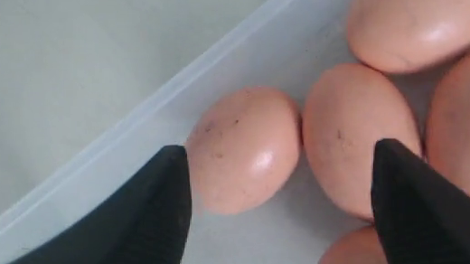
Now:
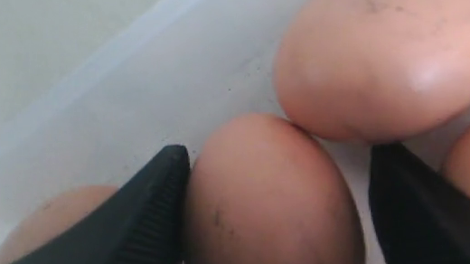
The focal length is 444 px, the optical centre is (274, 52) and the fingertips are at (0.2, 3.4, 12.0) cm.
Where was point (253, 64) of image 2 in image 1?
[324, 31]
